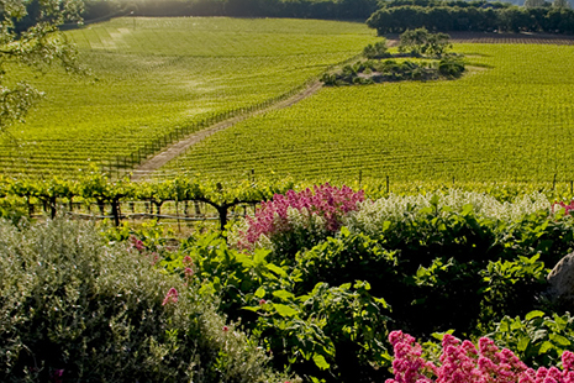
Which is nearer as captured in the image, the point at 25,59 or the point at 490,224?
the point at 490,224

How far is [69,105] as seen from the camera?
8381 cm

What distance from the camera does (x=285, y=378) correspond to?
6.79 metres

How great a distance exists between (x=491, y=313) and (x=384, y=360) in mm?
2621

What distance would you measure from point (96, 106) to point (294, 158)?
125 ft

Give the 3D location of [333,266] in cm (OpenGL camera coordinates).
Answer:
(73, -114, -1043)

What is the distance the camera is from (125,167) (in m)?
52.2

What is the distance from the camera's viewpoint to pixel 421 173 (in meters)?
47.3

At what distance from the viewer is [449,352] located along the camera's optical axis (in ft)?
13.5

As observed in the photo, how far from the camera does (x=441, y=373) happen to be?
13.3 ft

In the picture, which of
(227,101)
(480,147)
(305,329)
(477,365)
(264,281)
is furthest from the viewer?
(227,101)

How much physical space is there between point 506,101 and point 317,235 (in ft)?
225

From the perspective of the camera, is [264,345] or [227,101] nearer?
[264,345]

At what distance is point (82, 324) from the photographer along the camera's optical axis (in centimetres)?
631

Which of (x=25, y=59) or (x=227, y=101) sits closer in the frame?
(x=25, y=59)

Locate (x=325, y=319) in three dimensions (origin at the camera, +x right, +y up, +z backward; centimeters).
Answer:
(44, -145, -777)

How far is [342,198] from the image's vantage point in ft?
41.6

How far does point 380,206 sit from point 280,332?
15.7 ft

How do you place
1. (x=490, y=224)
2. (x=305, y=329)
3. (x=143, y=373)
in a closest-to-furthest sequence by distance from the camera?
(x=143, y=373) → (x=305, y=329) → (x=490, y=224)

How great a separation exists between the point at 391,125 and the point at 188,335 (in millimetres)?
58775

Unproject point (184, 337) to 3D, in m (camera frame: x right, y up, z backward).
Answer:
(-0.95, -1.41, -6.80)

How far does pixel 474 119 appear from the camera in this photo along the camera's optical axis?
66.7 m

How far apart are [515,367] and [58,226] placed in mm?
4922
